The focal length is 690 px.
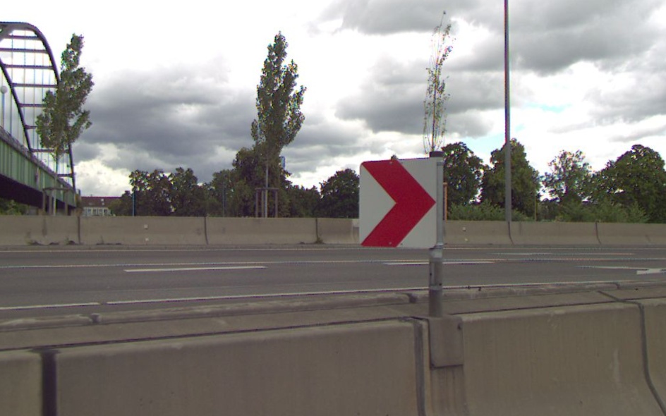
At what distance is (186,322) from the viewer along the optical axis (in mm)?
7563

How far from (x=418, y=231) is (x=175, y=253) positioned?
12283 mm

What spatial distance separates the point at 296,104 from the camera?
23208mm

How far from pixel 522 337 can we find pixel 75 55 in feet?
64.9

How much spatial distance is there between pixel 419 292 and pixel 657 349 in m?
5.69

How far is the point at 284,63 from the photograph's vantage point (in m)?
23.1

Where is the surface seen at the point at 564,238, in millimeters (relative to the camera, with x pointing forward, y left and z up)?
(24387, -7547, -976)

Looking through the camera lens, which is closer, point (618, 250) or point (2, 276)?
point (2, 276)

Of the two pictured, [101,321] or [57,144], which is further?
[57,144]

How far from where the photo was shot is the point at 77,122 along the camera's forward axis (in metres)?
20.5

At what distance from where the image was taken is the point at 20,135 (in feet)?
156

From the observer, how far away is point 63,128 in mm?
20374

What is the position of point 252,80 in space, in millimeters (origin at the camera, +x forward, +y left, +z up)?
(22867, 2696, 4058)

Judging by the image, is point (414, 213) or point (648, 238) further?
point (648, 238)

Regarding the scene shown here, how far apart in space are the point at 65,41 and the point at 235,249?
9224mm

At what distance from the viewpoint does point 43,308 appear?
7952mm

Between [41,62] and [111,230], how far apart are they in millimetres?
59292

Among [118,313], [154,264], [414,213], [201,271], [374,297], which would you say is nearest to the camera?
[414,213]

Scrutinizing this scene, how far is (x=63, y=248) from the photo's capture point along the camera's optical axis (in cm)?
1576

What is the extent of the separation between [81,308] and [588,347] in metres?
5.68

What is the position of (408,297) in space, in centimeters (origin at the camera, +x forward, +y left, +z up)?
(996, -101, -121)

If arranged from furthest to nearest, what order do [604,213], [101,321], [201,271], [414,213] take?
[604,213] → [201,271] → [101,321] → [414,213]

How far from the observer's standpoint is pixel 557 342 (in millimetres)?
4572
